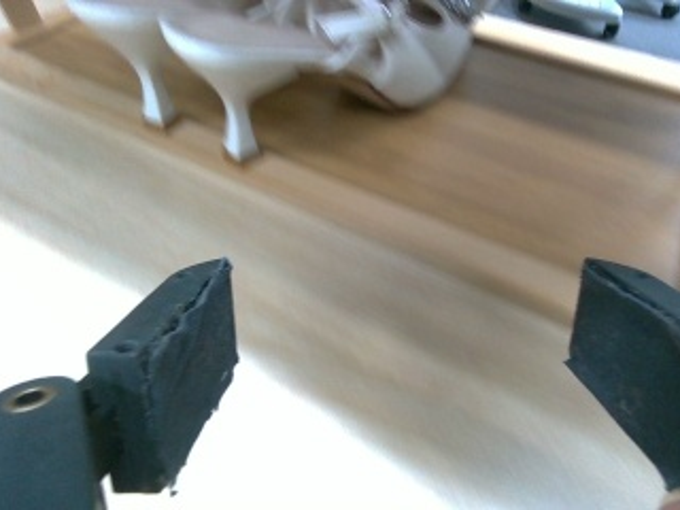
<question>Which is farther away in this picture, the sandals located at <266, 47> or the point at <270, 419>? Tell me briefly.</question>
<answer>It would be the sandals located at <266, 47>.</answer>
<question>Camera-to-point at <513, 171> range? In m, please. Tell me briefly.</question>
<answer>That's 0.238m.</answer>
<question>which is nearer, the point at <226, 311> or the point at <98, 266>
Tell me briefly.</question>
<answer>It looks like the point at <226, 311> is nearer.</answer>
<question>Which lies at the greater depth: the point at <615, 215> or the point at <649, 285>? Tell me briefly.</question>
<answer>The point at <615, 215> is more distant.</answer>
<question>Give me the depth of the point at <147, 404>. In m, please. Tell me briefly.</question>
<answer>0.065m.</answer>
